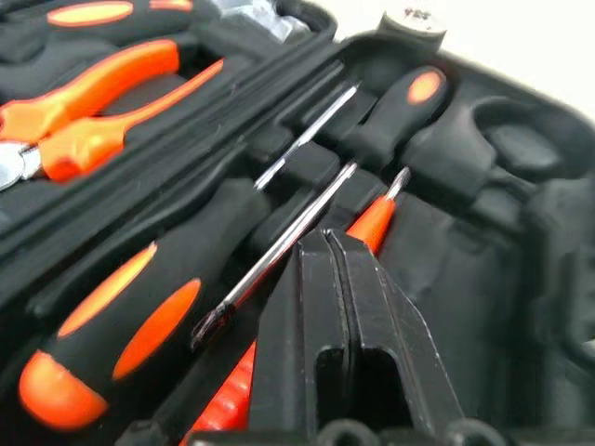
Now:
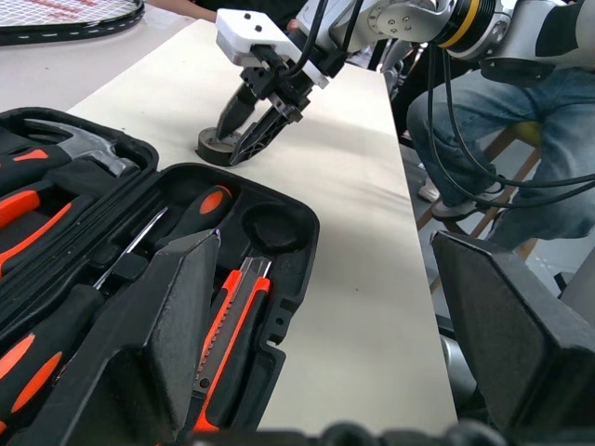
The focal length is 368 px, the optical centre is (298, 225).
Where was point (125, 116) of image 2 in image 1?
out of view
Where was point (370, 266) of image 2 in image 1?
out of view
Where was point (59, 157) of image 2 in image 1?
[206, 10]
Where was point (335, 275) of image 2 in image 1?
out of view
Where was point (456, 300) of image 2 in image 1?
on the gripper
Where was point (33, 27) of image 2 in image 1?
out of view
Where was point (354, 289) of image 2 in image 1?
out of view
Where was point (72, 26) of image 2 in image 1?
out of view
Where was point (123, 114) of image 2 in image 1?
out of view
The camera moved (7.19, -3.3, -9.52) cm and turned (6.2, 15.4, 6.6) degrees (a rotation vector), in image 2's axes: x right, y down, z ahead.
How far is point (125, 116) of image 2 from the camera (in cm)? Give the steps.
In image 1: out of view, so can't triangulate
Estimated depth ≈ 37.1 cm
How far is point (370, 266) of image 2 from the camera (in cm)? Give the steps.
In image 1: out of view, so can't triangulate
Estimated depth ≈ 30.6 cm
